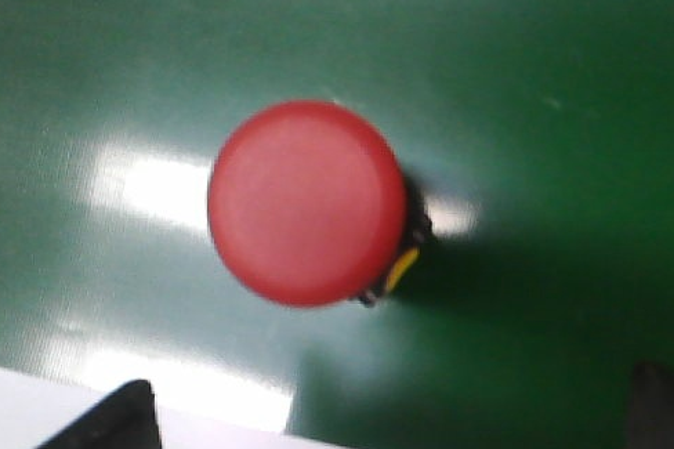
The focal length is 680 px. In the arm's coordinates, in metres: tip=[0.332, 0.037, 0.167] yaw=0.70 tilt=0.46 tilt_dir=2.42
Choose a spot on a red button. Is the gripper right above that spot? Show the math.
Red button: at (305, 202)
Spot straight below the gripper: (422, 375)
Offset right in the image: about -0.014 m
Offset up in the image: about 0.036 m
Image right, in the arm's axes = (cos(yaw), sin(yaw)) = (cos(0.70), sin(0.70)) = (0.765, 0.644)
Image up, in the arm's axes = (-sin(yaw), cos(yaw)) = (-0.644, 0.765)
Move = offset right * image right + offset up * image up = -0.014 * (0.765, 0.644) + 0.036 * (-0.644, 0.765) = (-0.034, 0.019) m
Target = tip + move = (0.332, 0.037) + (-0.034, 0.019) = (0.298, 0.056) m
Distance to move = sqrt((-0.034)^2 + 0.019^2) = 0.039 m
Lined up (within 0.02 m)? 0.039 >= 0.02, so no
